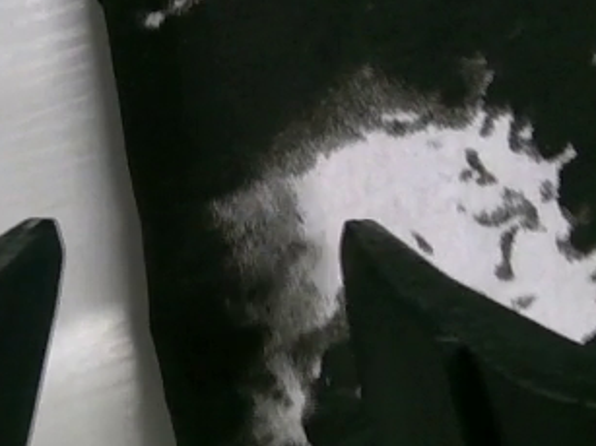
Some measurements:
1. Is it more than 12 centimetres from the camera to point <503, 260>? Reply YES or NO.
YES
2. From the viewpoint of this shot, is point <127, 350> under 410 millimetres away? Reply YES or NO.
YES
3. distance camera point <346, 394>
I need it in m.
0.171
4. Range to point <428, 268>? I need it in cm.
11.6
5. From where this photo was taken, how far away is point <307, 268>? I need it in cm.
16.5
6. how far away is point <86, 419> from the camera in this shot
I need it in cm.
18.5
